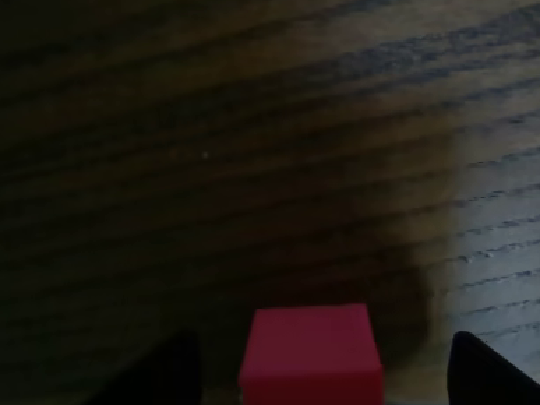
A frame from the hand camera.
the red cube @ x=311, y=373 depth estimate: 76 millimetres
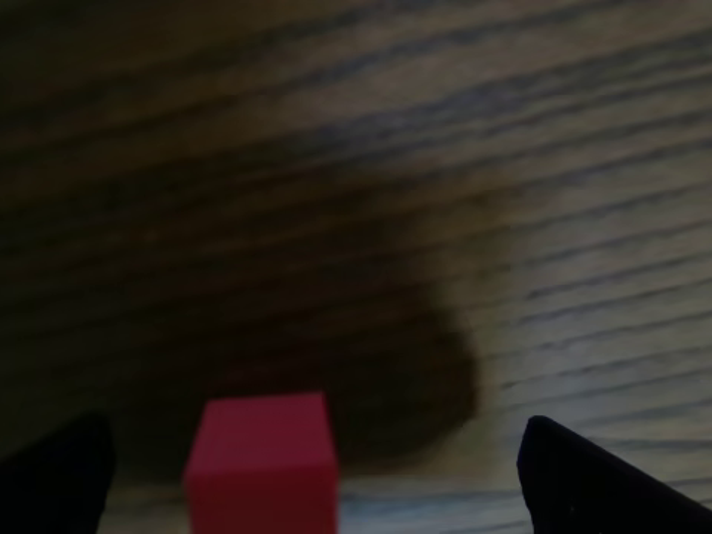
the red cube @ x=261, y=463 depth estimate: 79 millimetres
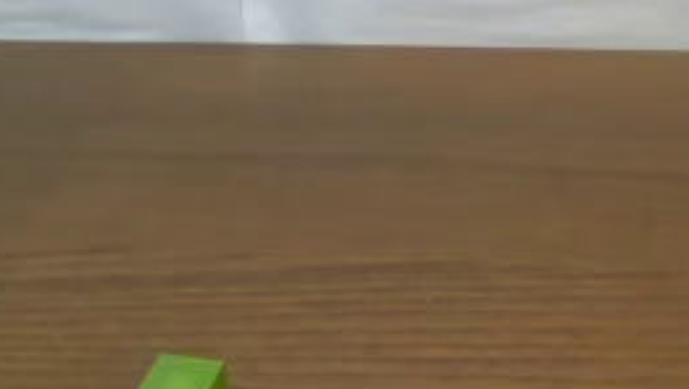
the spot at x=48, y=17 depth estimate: 701 millimetres
